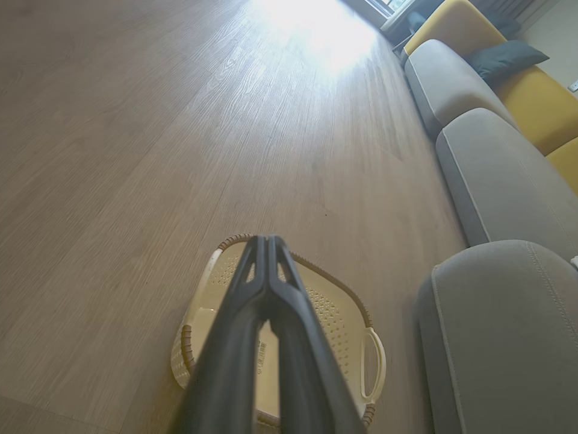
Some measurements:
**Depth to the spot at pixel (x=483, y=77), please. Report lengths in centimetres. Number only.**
219.5

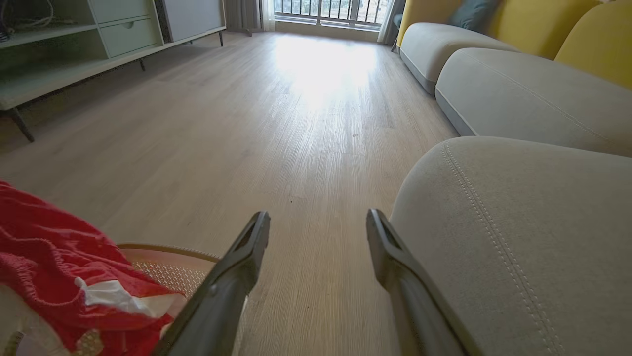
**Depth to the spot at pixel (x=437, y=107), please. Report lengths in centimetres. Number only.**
147.5

